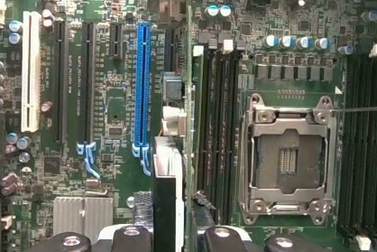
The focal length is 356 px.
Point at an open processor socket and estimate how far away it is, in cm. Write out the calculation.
Position in the image: (287, 156)
Edges: (286, 214), (288, 108)
Apparent size = √((288 - 286)² + (214 - 108)²) = 106 px
Real size ≈ 8.3 cm
Depth = focal length · real size / apparent size = 356 · 8.3 / 106 = 27.9 cm
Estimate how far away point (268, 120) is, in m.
0.271
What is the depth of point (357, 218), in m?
0.280
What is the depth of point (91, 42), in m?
0.264
